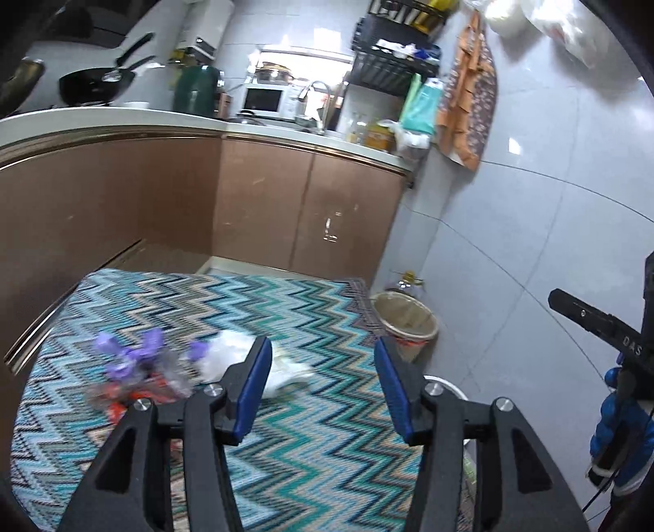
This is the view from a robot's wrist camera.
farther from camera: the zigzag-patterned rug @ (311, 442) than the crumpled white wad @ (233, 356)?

No.

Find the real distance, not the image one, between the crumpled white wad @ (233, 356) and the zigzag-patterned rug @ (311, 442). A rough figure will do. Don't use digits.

Thirteen centimetres.

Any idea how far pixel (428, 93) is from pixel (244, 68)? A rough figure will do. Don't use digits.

One hundred twenty-nine centimetres.

